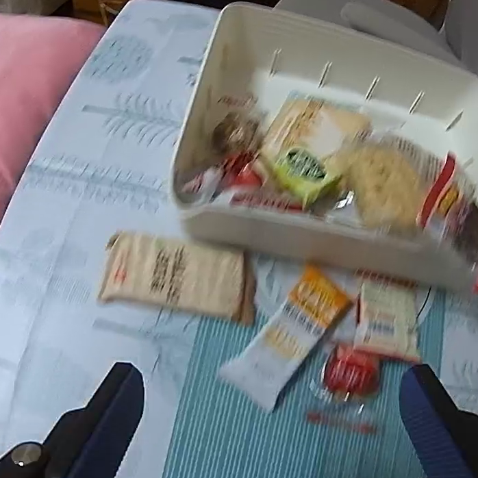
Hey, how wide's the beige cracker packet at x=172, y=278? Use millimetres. 60 millimetres.
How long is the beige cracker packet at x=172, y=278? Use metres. 0.12 metres.
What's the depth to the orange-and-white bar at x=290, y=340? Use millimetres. 340 millimetres.
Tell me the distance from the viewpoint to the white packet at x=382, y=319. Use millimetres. 359 millimetres.
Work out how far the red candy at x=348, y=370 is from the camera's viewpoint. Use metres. 0.33 metres.
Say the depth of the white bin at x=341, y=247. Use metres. 0.34 metres.
